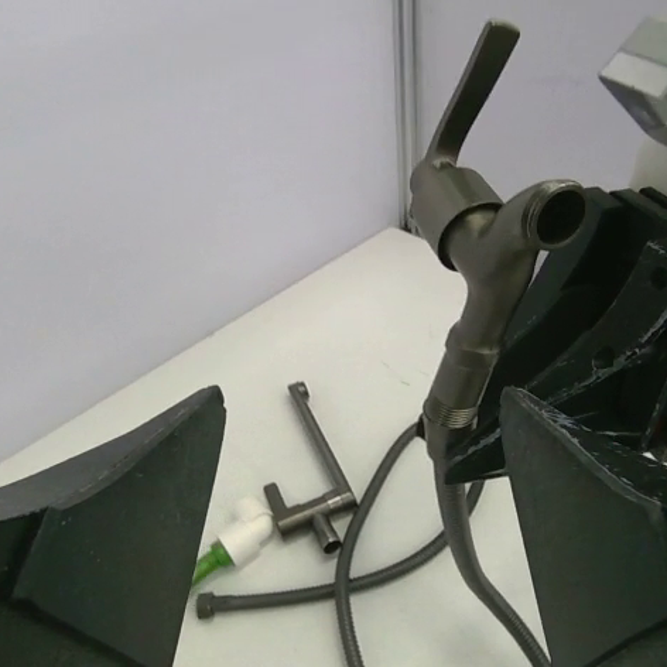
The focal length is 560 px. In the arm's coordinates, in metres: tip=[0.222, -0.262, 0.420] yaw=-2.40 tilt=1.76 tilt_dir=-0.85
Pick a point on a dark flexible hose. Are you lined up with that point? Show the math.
Dark flexible hose: pixel (451, 496)
Spot straight below the gripper: below the image
Offset right in the image ≈ 0.032 m
Offset up in the image ≈ 0.044 m
Image right, in the arm's axes = (cos(yaw), sin(yaw)) = (cos(-2.40), sin(-2.40)) = (-0.737, -0.675)
Image up, in the arm's axes = (-sin(yaw), cos(yaw)) = (0.675, -0.737)
Move = offset right · image right + offset up · image up = 0.032 · (-0.737, -0.675) + 0.044 · (0.675, -0.737) = (0.006, -0.054) m
Goal = tip + move = (0.222, -0.262) + (0.006, -0.054) = (0.228, -0.316) m
Length of the move = √(0.006² + (-0.054)²) = 0.054 m
Lined up (within 0.02 m)? 0.054 ≥ 0.02, so no
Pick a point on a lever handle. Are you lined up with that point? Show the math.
Lever handle: pixel (498, 38)
Spot straight below the gripper: below the image
Offset right in the image ≈ 0.048 m
Offset up in the image ≈ 0.093 m
Image right, in the arm's axes = (cos(yaw), sin(yaw)) = (cos(-2.40), sin(-2.40)) = (-0.737, -0.675)
Image up, in the arm's axes = (-sin(yaw), cos(yaw)) = (0.675, -0.737)
Move = offset right · image right + offset up · image up = 0.048 · (-0.737, -0.675) + 0.093 · (0.675, -0.737) = (0.027, -0.101) m
Goal = tip + move = (0.222, -0.262) + (0.027, -0.101) = (0.249, -0.363) m
Length of the move = √(0.027² + (-0.101)²) = 0.105 m
Lined up (within 0.02 m)? 0.105 ≥ 0.02, so no
